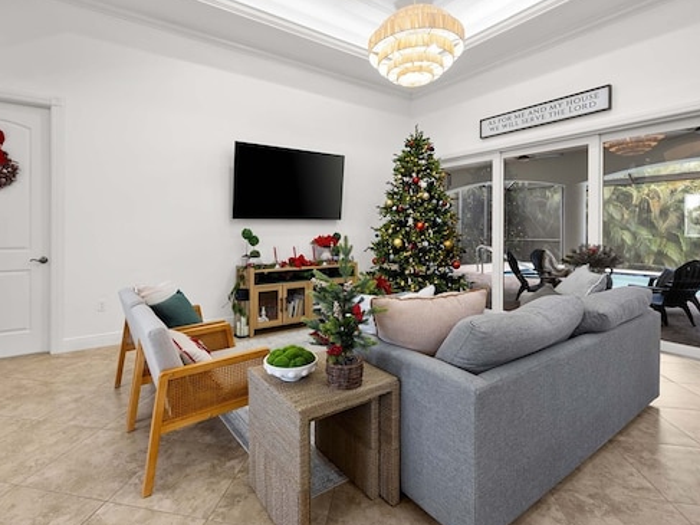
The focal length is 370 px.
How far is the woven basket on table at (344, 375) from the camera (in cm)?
143.6
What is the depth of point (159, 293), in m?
2.38
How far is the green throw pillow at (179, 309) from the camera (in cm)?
247.1
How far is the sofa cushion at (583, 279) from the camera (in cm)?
278.7
